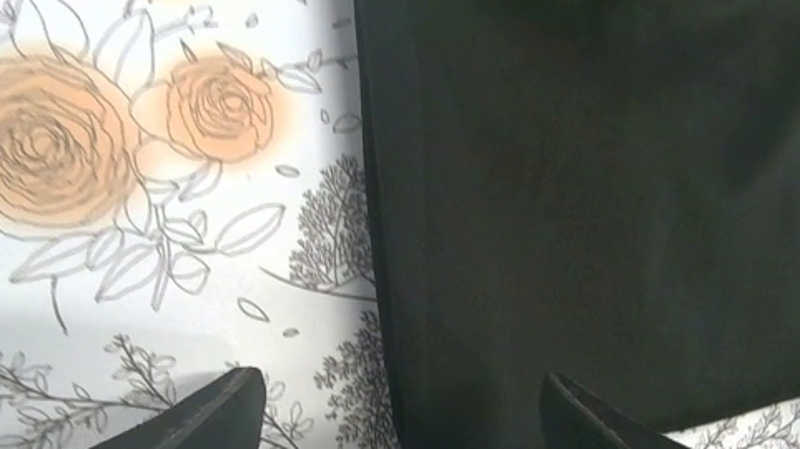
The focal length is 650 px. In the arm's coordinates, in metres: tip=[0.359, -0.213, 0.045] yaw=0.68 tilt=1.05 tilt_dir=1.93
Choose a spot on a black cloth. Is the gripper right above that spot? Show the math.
Black cloth: at (624, 100)
Where the gripper would land: (347, 383)
Error right in the image ≈ 0.087 m
Error up in the image ≈ 0.090 m
Image right, in the arm's axes = (cos(yaw), sin(yaw)) = (cos(0.68), sin(0.68)) = (0.778, 0.629)
Image up, in the arm's axes = (-sin(yaw), cos(yaw)) = (-0.629, 0.778)
Move = error right · image right + error up · image up = 0.087 · (0.778, 0.629) + 0.090 · (-0.629, 0.778) = (0.011, 0.125) m
New position = tip + move = (0.359, -0.213) + (0.011, 0.125) = (0.370, -0.088) m
Length of the move = √(0.011² + 0.125²) = 0.125 m
Lined up (within 0.02 m)? 0.125 ≥ 0.02, so no
